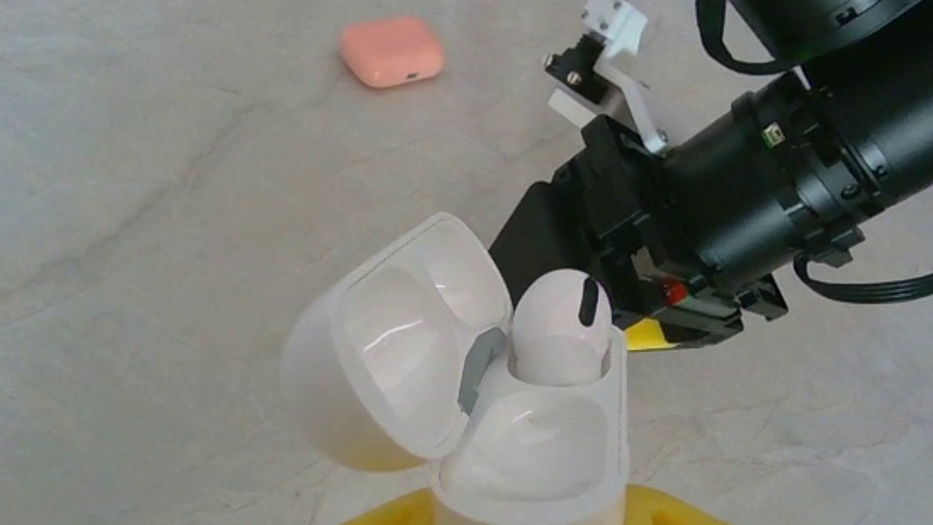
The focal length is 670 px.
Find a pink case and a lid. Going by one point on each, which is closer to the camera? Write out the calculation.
Pink case: at (391, 51), depth: about 38.8 cm
Lid: at (373, 417), depth: about 6.1 cm
Compare the depths: 6.1 < 38.8
Closer to the camera: lid
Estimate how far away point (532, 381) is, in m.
0.087
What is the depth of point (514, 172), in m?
0.393
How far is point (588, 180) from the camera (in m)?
0.237
